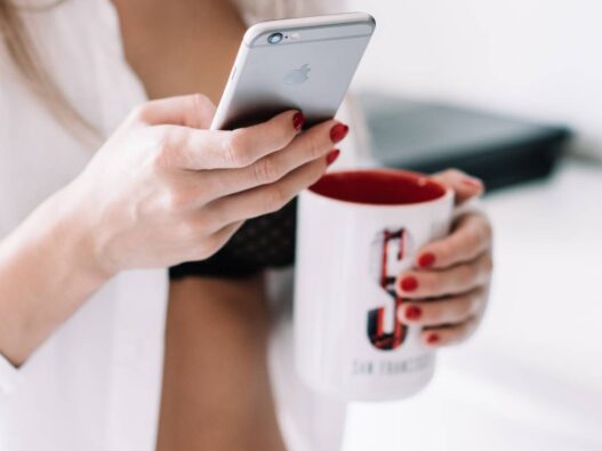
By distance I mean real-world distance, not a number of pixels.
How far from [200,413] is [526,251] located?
449 mm

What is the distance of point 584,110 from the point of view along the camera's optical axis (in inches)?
57.0

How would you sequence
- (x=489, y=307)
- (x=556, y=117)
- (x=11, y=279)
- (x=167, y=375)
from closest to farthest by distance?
(x=11, y=279) → (x=167, y=375) → (x=489, y=307) → (x=556, y=117)

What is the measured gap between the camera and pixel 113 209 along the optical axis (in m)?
0.63

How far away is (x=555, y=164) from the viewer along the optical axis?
4.69ft

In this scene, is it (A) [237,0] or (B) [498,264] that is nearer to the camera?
(A) [237,0]

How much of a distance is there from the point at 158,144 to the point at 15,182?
22 cm

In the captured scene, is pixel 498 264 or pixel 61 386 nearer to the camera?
pixel 61 386

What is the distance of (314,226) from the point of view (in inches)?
28.7

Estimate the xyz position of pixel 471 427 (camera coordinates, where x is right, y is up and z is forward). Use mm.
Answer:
(133, -158, 996)

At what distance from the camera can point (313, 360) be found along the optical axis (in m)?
0.74

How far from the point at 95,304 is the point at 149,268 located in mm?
121

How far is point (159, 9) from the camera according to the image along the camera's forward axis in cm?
90

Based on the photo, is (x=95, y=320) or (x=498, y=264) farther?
(x=498, y=264)

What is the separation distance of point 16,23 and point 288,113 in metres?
0.30

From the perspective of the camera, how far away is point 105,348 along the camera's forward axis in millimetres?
796

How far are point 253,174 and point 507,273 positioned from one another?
58 cm

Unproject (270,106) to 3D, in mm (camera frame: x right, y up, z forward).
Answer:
(-14, 54, 569)

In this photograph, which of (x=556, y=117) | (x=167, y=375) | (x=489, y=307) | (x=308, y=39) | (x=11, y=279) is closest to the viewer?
(x=308, y=39)

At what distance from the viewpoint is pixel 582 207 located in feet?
4.31

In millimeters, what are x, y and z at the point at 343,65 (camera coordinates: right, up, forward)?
(19, 71, 562)

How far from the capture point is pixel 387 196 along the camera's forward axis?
2.63 ft

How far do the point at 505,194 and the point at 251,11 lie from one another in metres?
0.48
